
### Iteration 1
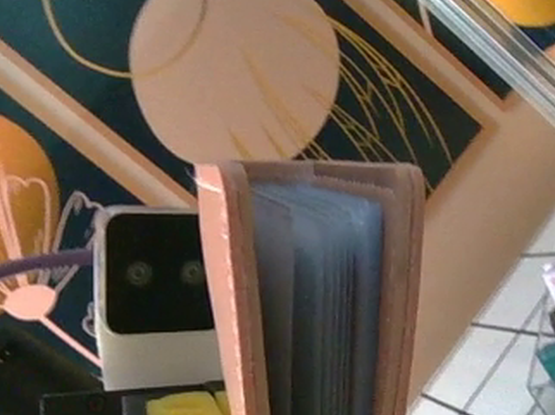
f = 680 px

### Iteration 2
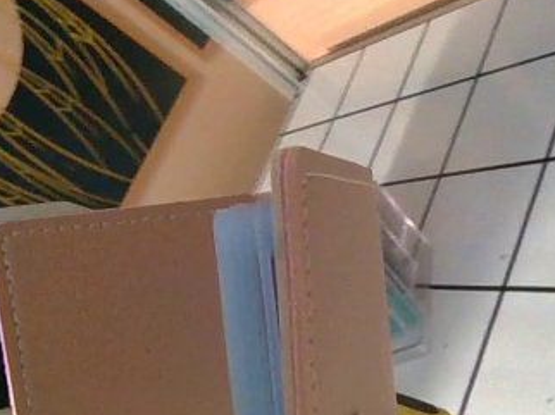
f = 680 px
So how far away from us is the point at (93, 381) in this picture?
140 mm
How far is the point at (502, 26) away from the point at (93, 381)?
549 mm
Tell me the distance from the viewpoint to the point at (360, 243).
109 mm
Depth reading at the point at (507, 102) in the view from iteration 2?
539 mm
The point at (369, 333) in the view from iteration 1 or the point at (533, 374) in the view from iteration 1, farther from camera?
the point at (533, 374) in the view from iteration 1
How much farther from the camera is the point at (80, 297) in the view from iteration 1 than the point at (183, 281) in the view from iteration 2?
612 mm
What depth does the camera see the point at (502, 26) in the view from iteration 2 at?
599 mm
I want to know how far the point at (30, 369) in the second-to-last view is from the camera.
281 mm
